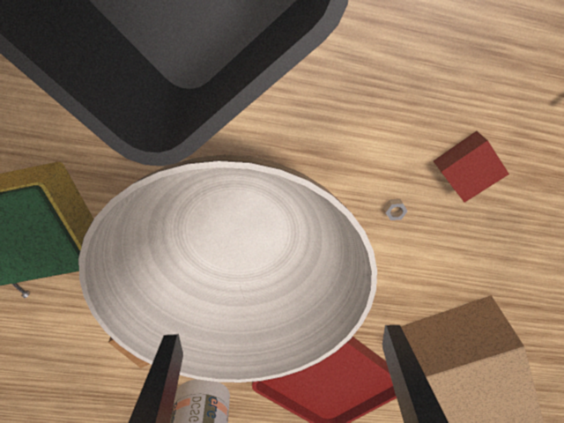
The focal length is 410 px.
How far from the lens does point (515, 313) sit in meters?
0.34

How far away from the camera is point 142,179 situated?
0.19 meters

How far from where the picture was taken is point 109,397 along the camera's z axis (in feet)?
1.27

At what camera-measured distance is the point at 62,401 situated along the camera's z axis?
38.7 centimetres

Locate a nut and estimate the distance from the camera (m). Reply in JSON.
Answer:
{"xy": [397, 213], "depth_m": 0.279}

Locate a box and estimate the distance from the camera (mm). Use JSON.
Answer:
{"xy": [476, 365], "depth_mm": 295}

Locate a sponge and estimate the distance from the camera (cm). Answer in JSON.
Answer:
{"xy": [40, 223], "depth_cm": 23.4}

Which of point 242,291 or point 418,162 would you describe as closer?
point 418,162

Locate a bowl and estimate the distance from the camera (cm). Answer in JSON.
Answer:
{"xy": [229, 268], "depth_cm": 29.9}

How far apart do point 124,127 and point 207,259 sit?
0.15 m

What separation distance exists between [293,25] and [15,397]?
416mm

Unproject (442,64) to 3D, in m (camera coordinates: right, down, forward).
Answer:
(0.090, -0.082, 0.229)

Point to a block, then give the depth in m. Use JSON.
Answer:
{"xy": [471, 166], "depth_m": 0.247}

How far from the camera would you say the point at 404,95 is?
23.8 cm

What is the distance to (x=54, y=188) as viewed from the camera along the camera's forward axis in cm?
23.8

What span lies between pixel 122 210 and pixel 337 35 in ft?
0.49

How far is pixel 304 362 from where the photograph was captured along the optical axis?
0.27 meters

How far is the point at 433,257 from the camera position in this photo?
1.003ft

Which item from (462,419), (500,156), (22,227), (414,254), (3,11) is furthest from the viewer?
(462,419)

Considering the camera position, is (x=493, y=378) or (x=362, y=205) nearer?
(x=362, y=205)

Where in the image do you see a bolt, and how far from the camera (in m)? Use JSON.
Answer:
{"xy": [21, 290], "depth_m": 0.304}

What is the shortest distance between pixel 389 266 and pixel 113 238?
19.5 cm

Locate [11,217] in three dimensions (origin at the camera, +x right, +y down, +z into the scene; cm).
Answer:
(-15.3, 0.3, 23.1)
